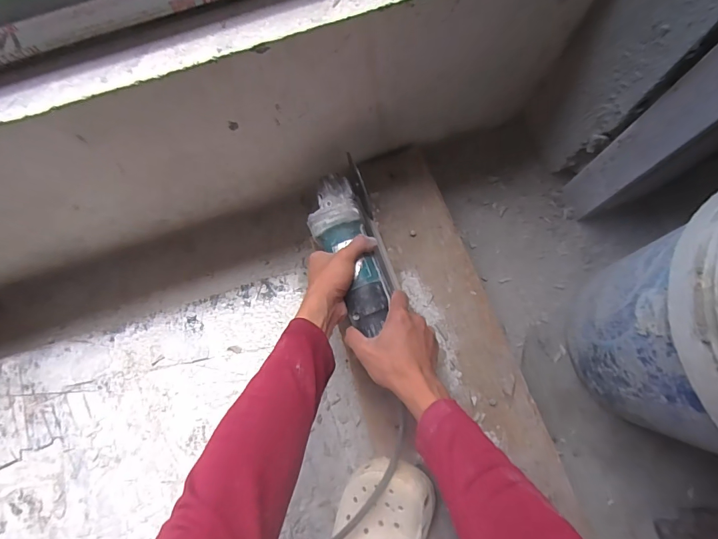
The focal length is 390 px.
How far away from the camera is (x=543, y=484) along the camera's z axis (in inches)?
19.78

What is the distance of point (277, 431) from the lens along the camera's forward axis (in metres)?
0.324

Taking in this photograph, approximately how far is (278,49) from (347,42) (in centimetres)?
7.1

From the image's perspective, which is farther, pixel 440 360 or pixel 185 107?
pixel 440 360

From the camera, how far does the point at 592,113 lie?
51.7cm

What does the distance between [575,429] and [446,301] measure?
0.891ft

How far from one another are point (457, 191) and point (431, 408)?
1.313 ft

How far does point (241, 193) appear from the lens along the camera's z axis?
0.575 m

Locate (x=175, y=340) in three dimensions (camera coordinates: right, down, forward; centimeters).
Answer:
(-27.7, 10.7, 59.0)

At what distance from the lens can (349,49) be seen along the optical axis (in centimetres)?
39.8

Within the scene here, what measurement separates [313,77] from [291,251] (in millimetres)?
296

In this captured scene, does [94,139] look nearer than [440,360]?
Yes

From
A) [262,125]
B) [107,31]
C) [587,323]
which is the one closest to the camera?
[107,31]

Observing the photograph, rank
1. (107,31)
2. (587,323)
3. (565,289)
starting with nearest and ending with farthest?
(107,31) < (587,323) < (565,289)

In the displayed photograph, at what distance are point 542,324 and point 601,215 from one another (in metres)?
0.198

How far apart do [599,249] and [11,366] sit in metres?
0.913

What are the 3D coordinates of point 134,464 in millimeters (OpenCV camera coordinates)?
(-315, 273, 546)

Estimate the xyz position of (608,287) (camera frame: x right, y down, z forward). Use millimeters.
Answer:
(321, 23, 501)

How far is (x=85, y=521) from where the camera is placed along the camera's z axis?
1.719 feet

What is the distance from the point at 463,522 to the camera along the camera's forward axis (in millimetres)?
330

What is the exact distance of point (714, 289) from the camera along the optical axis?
1.003 feet

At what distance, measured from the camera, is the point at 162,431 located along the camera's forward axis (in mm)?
559

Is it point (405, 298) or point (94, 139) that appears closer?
point (94, 139)
